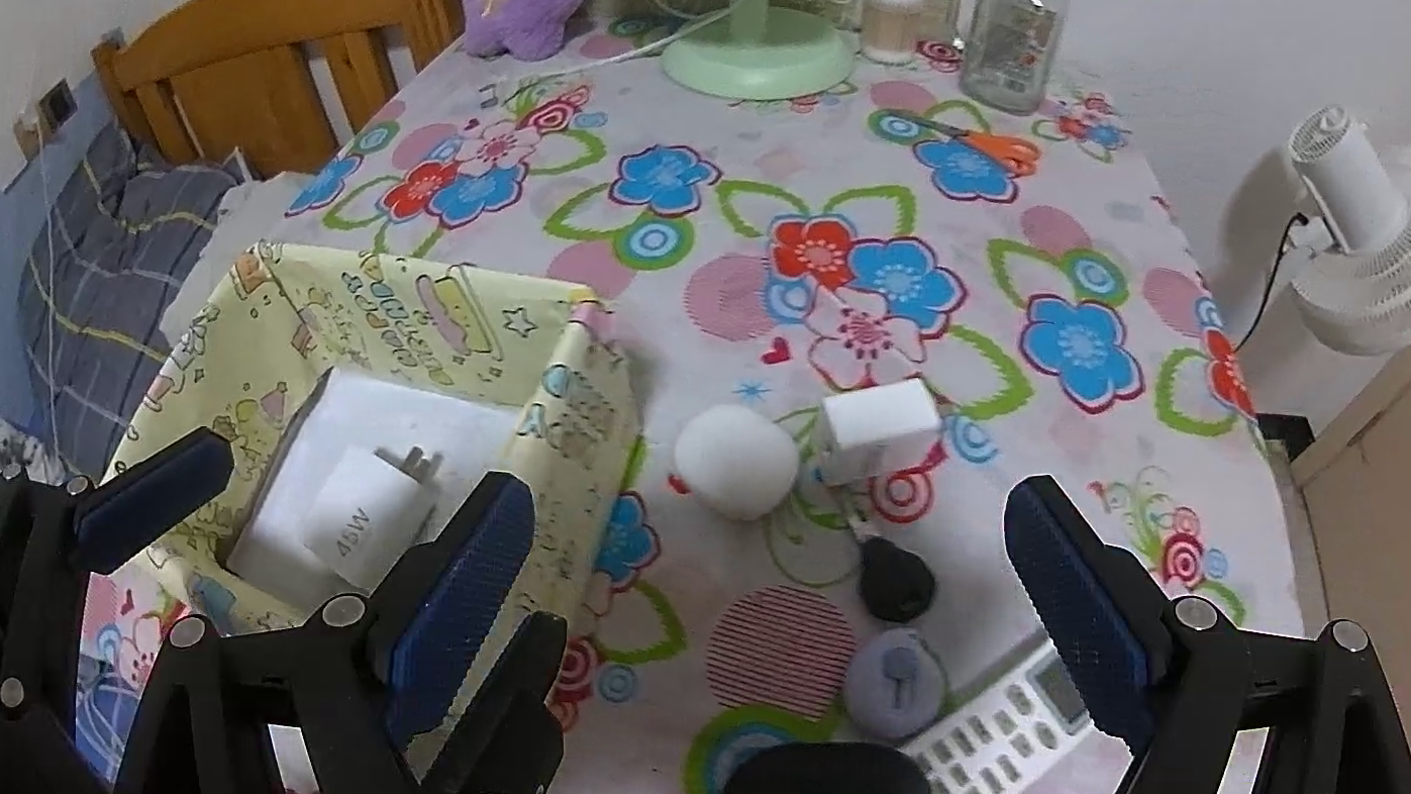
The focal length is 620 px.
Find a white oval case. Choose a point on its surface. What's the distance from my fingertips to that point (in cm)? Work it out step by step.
Where the fingertips would meet: pixel (773, 482), depth ~ 12.9 cm
White oval case: pixel (738, 458), depth ~ 25.5 cm
Forward = object depth - fingertip depth = 25.5 - 12.9 = 12.6 cm
Right of the fingertips ~ -1.3 cm
Down from the fingertips ~ 2.5 cm
Straight-line distance = sqrt(forward**2 + right**2 + down**2) = sqrt(12.6**2 + (-1.3)**2 + 2.5**2) = 12.9 cm
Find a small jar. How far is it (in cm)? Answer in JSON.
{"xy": [895, 18], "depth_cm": 51.3}
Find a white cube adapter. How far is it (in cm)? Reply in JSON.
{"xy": [880, 422], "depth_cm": 24.6}
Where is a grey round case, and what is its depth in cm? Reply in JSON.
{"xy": [895, 680], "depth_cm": 20.1}
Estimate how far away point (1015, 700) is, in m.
0.185
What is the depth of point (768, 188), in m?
0.407
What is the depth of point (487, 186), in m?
0.409
